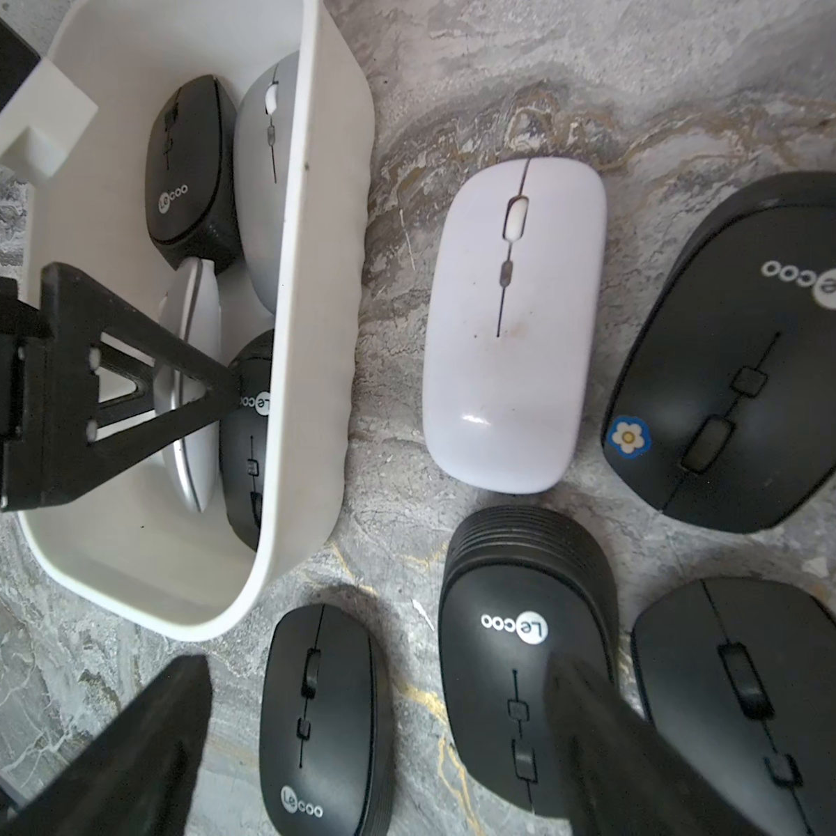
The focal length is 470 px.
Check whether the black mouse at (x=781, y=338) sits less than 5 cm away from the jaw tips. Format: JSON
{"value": false}
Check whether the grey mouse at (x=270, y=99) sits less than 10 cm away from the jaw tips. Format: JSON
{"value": false}
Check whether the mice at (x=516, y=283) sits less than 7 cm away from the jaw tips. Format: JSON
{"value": false}
